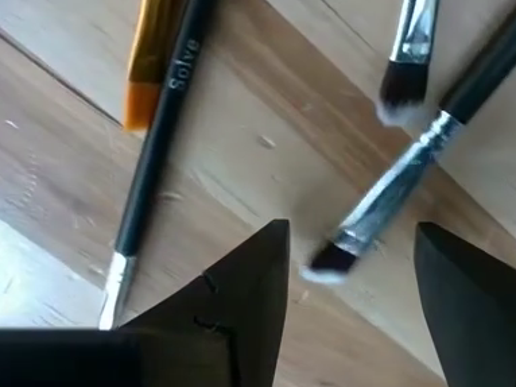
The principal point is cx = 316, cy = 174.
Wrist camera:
Could you work out the 3D offset from the gripper's fingertips to the metal ferrule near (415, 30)? Three numbers please, in inches, along the camera axes: x right, y down, z forward.
[0.4, -2.0, -0.7]
